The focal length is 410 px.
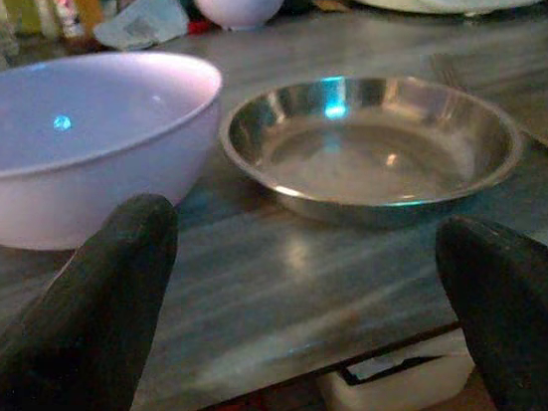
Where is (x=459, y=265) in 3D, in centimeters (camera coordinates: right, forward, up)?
(4.2, 9.0, -1.3)

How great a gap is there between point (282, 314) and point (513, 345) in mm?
94

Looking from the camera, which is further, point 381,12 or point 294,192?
point 381,12

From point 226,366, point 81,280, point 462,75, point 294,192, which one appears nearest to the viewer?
point 81,280

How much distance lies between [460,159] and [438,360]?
0.627 meters

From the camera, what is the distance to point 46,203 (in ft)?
0.472

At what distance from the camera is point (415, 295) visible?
158 millimetres

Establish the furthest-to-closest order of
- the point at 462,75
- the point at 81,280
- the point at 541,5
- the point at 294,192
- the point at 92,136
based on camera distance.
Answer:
the point at 541,5, the point at 462,75, the point at 92,136, the point at 294,192, the point at 81,280

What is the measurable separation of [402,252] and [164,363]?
0.105m

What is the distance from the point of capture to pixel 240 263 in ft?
0.581

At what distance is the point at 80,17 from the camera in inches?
19.24

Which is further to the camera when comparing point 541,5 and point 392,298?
point 541,5

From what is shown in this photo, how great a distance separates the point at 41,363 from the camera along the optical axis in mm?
55

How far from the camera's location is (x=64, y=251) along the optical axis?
187 mm

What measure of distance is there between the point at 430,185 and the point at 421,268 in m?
0.061

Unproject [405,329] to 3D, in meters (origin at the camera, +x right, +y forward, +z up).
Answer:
(0.050, 0.153, -0.047)

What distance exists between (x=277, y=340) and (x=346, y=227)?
0.218ft

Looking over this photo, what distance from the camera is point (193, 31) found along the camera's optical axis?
0.538 metres

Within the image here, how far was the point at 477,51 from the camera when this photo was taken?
1.282ft

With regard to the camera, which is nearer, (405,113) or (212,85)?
(212,85)

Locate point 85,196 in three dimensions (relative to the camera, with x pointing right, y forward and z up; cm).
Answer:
(-6.9, 14.8, 0.3)

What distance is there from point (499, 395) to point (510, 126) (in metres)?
0.173

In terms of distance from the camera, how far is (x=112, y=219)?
3.27 inches
